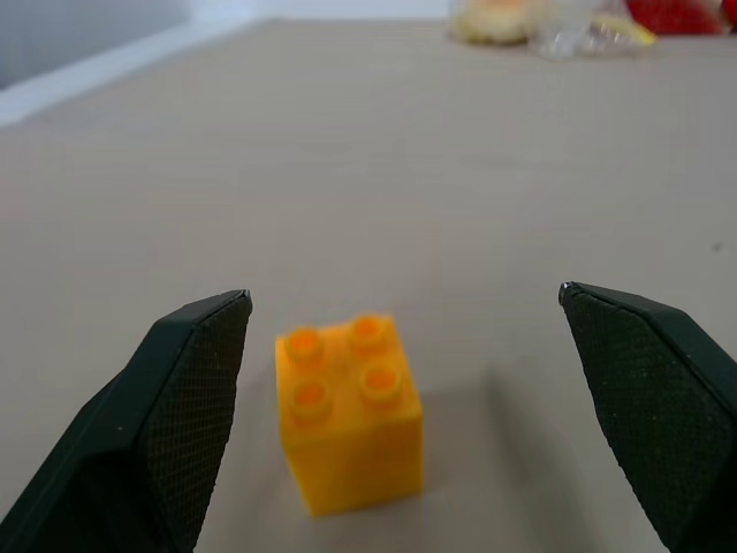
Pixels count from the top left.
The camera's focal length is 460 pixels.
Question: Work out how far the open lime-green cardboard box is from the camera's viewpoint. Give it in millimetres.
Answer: no open lime-green cardboard box in this image

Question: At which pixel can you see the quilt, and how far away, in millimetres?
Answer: quilt not visible

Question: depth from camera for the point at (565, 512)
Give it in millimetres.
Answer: 108

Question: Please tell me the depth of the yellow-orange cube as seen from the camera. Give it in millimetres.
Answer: 104

